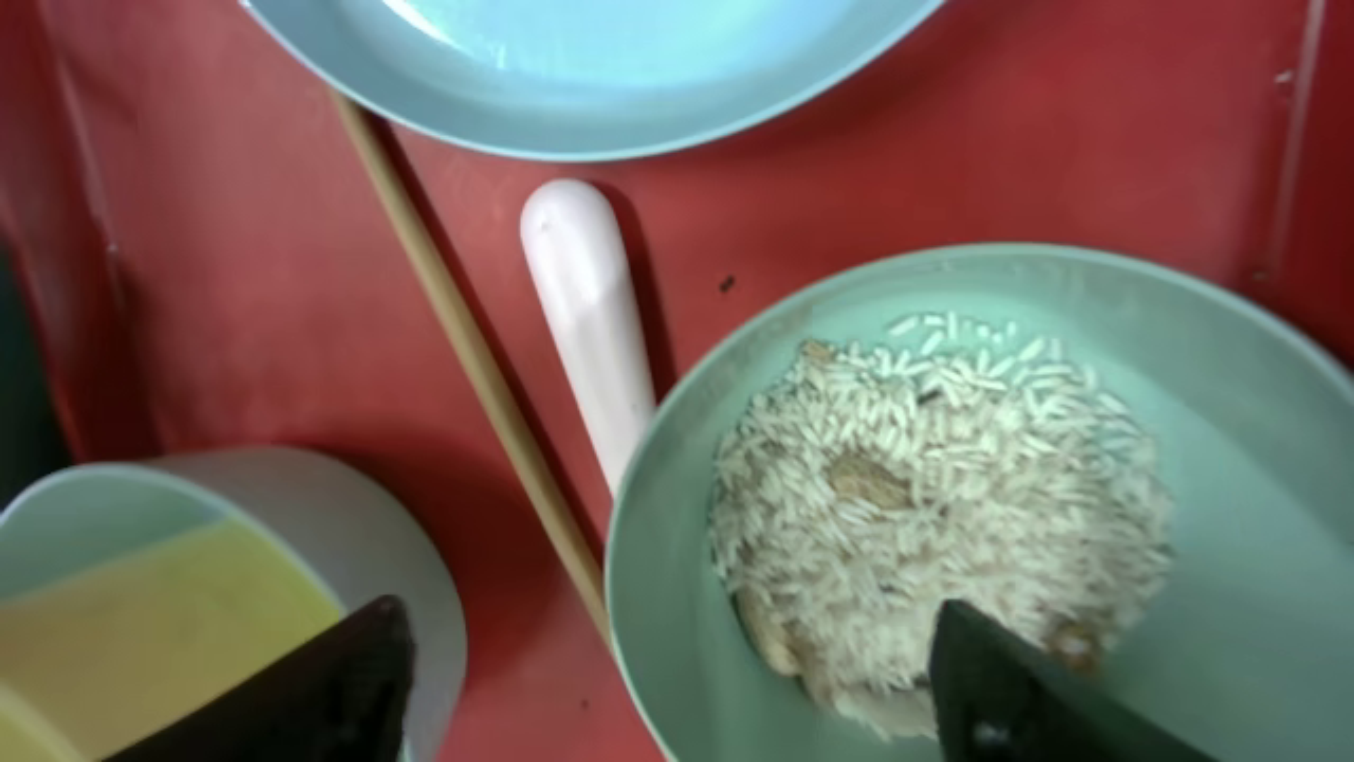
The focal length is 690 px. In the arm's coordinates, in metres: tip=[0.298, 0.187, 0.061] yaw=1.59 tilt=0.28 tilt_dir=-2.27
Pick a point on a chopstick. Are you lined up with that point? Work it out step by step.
Chopstick: pixel (411, 229)
Spot straight below the gripper: (726, 479)
Offset right in the image: about -0.076 m
Offset up in the image: about 0.051 m
Image right, in the arm's axes = (cos(yaw), sin(yaw)) = (cos(1.59), sin(1.59)) = (-0.019, 1.000)
Image up, in the arm's axes = (-sin(yaw), cos(yaw)) = (-1.000, -0.019)
Move = offset right * image right + offset up * image up = -0.076 * (-0.019, 1.000) + 0.051 * (-1.000, -0.019) = (-0.050, -0.077) m
New position = tip + move = (0.298, 0.187) + (-0.050, -0.077) = (0.248, 0.110) m
Distance to move = sqrt((-0.050)^2 + (-0.077)^2) = 0.092 m
Lined up (within 0.02 m)? 0.092 >= 0.02, so no
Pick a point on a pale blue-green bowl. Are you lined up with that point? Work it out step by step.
Pale blue-green bowl: pixel (1234, 665)
Spot straight below the gripper: (726, 479)
Offset right in the image: about 0.097 m
Offset up in the image: about -0.023 m
Image right, in the arm's axes = (cos(yaw), sin(yaw)) = (cos(1.59), sin(1.59)) = (-0.019, 1.000)
Image up, in the arm's axes = (-sin(yaw), cos(yaw)) = (-1.000, -0.019)
Move = offset right * image right + offset up * image up = 0.097 * (-0.019, 1.000) + (-0.023) * (-1.000, -0.019) = (0.021, 0.097) m
New position = tip + move = (0.298, 0.187) + (0.021, 0.097) = (0.319, 0.284) m
Distance to move = sqrt(0.021^2 + 0.097^2) = 0.099 m
Lined up (within 0.02 m)? 0.099 >= 0.02, so no
